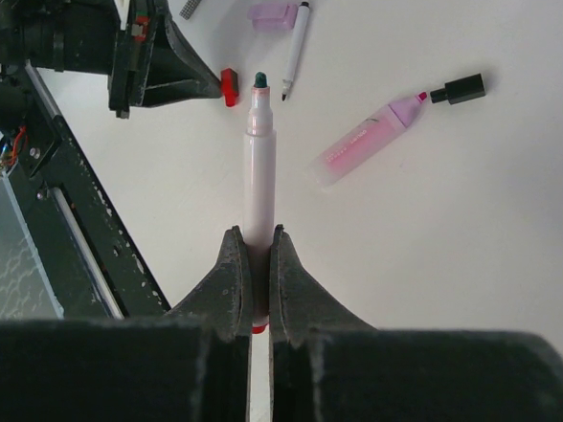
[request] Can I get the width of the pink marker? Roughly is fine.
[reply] 2 cm
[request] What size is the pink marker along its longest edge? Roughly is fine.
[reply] 10 cm
